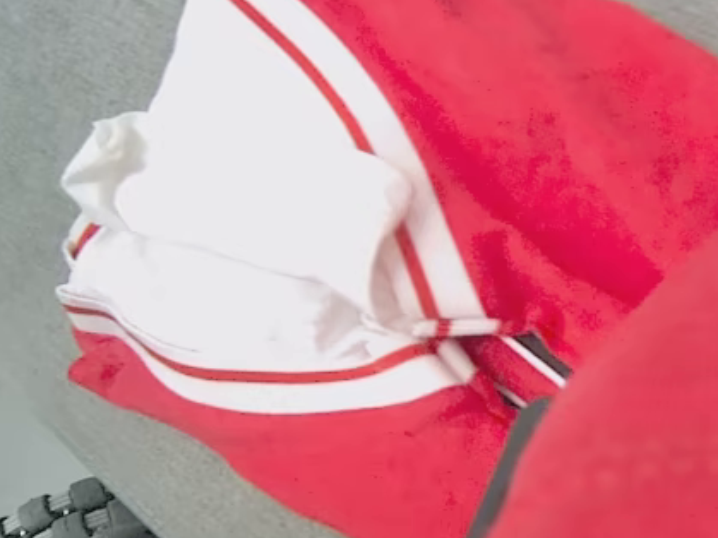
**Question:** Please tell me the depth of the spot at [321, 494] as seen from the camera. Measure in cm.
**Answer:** roughly 25.3 cm

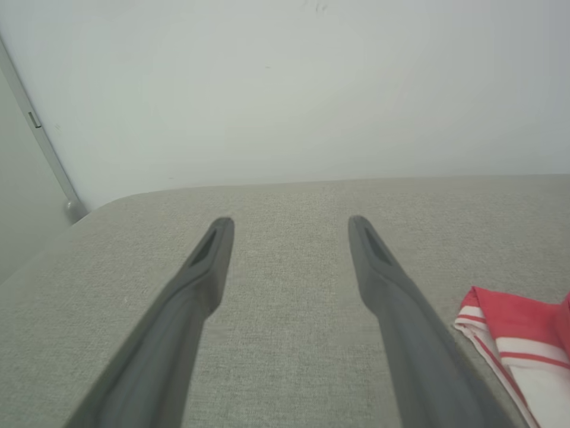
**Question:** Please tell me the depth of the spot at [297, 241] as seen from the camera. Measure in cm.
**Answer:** roughly 33.0 cm

